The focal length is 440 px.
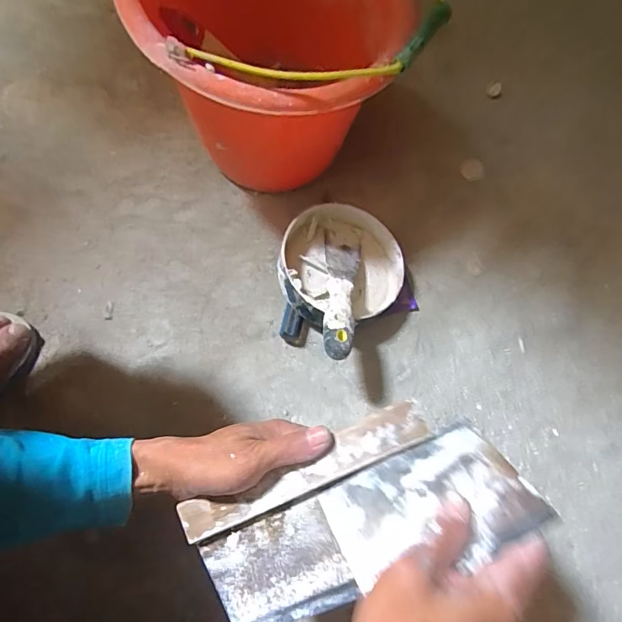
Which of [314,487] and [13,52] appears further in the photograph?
[13,52]

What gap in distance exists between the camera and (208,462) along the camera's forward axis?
0.964 ft

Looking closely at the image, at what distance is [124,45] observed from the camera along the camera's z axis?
29.48 inches

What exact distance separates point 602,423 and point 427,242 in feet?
1.010

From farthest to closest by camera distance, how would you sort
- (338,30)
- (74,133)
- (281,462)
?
(74,133) → (338,30) → (281,462)

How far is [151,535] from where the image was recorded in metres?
0.443

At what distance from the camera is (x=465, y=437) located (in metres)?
0.285

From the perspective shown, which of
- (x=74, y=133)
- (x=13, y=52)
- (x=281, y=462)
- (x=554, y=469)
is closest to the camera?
(x=281, y=462)

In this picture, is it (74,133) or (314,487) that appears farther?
(74,133)

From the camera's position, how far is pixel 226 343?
0.542 m

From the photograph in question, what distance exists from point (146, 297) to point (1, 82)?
1.312ft

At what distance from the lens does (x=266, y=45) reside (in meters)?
0.595

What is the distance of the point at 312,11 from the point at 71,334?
1.579 ft

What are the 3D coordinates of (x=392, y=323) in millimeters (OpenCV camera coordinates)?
(102, 24, 553)

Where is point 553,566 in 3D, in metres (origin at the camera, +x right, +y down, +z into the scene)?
(0.263, 0.279, 0.430)

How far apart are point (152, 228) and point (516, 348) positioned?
49.1 centimetres

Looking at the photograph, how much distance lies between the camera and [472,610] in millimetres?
183

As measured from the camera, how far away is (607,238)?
61.5 centimetres

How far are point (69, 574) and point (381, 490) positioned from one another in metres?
0.377

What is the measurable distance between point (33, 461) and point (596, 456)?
562 mm

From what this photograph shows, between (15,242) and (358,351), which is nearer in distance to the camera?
(358,351)

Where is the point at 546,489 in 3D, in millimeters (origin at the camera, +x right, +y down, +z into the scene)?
(268, 207, 468)

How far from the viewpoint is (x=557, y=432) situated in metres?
0.492
